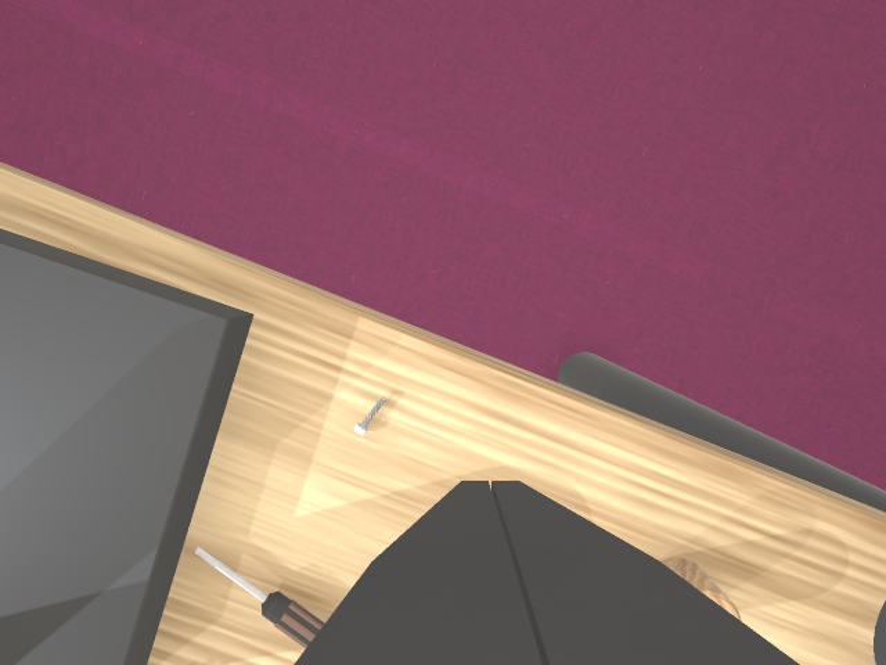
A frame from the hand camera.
Forward distance along the gripper's pointing direction, fingertips to the bolt @ (368, 417) (cm)? Just the number. 12
What does the arm have to do, in the gripper's frame, to bring its fingertips to the screwdriver @ (274, 606) (cm)? left by 8; down by 10; forward by 11
Is point (389, 464) less than 30 cm from the gripper's fingertips? (Y/N) Y
point (75, 202) relative to the jaws, all three axes please
Give it in cm. left by 17; up by 8; forward by 12
Depth of point (362, 492) from the viewer (cm)? Just the number. 23
Is my end effector aligned on point (362, 492) inside 2.9 cm? (Y/N) N
How far does the bolt @ (368, 417) sit to either side of the jaws (cm)? left by 4
